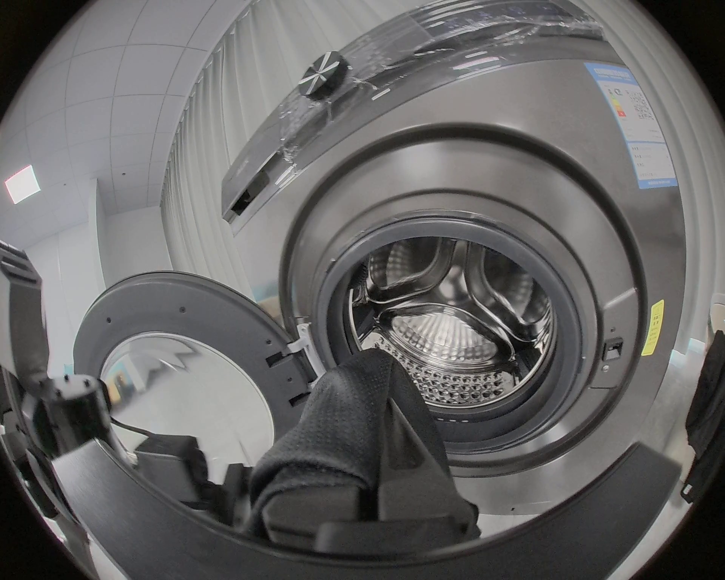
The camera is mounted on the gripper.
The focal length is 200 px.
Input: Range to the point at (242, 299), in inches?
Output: 10.0 in.
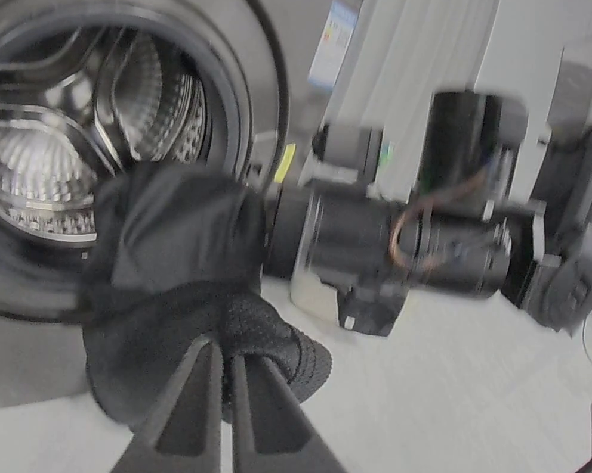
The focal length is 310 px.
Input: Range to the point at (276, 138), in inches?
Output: 15.8 in.
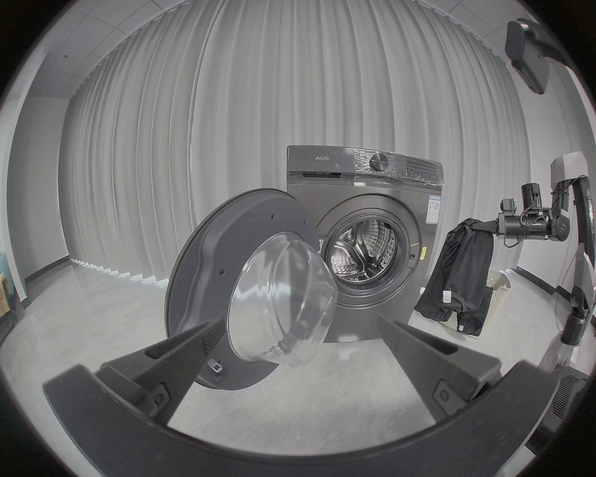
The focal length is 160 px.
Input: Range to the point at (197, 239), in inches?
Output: 7.3 in.
